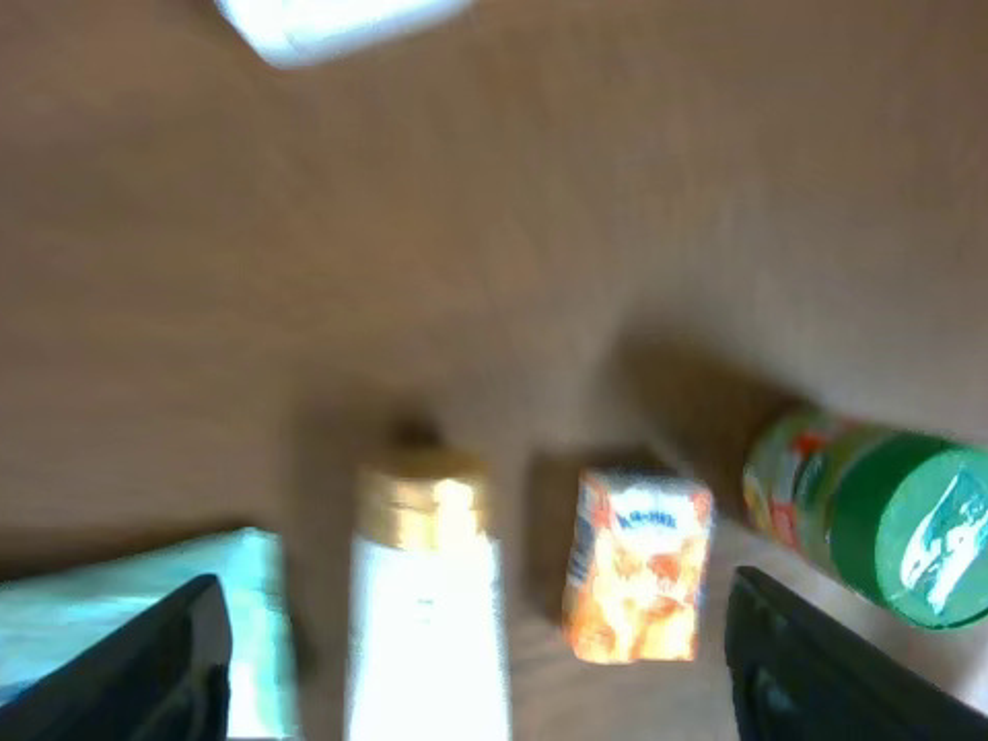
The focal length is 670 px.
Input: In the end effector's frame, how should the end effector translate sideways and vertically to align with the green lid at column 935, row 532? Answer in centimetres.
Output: 15.5 cm right; 7.6 cm down
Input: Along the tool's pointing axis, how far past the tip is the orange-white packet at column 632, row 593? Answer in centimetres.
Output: 13.4 cm
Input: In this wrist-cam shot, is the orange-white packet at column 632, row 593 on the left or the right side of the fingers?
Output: right
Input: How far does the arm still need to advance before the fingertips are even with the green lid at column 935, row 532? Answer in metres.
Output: 0.109 m
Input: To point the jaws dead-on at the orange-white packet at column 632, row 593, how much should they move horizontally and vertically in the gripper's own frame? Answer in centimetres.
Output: 6.2 cm right; 12.9 cm down
